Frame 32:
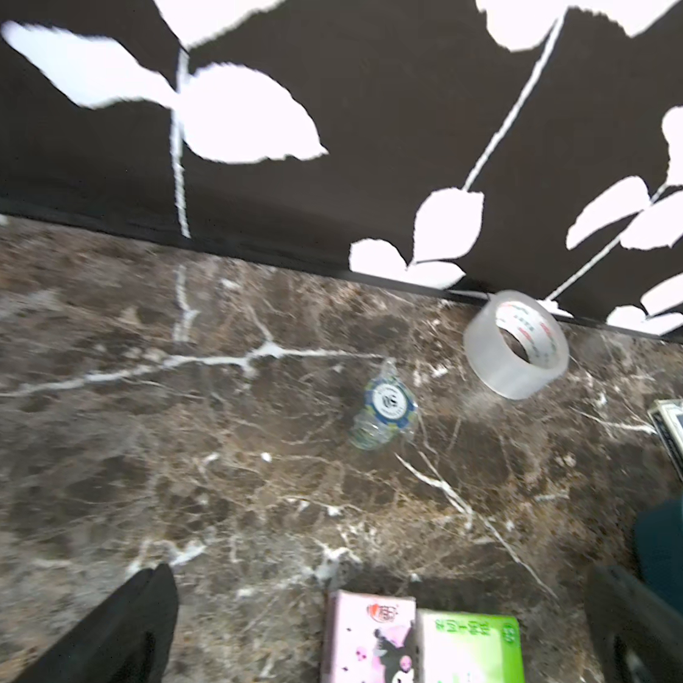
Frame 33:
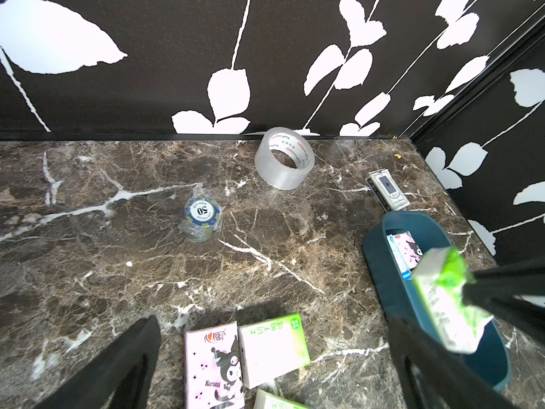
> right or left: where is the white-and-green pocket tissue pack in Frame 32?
Right
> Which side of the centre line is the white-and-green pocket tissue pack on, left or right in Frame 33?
Right
